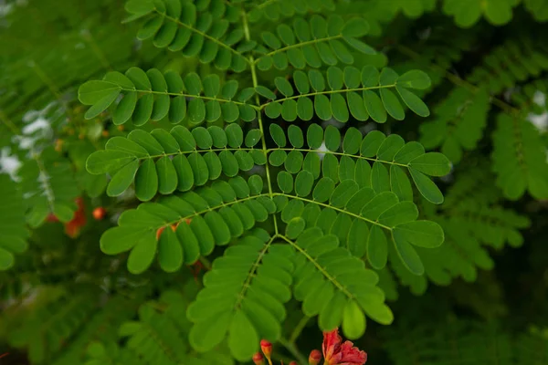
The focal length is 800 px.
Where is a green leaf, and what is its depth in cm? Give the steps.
Pixel: (419, 234)
Edges: (392, 231), (443, 235)
Size in the image = sqrt((443 - 392)**2 + (235 - 231)**2) = 51 px
True size ~ 1.8 cm
Distance from the camera = focal length * true size / size in the image = 800 * 1.8 / 51 = 28.2 cm
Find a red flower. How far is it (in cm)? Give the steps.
Pixel: (76, 220)
Edges: (71, 237), (82, 199)
Size in the image = sqrt((82 - 71)**2 + (237 - 199)**2) = 40 px
True size ~ 2.3 cm
Distance from the camera = focal length * true size / size in the image = 800 * 2.3 / 40 = 46.0 cm
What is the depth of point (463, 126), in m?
0.402
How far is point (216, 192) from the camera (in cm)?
29.9
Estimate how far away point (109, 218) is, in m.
0.447
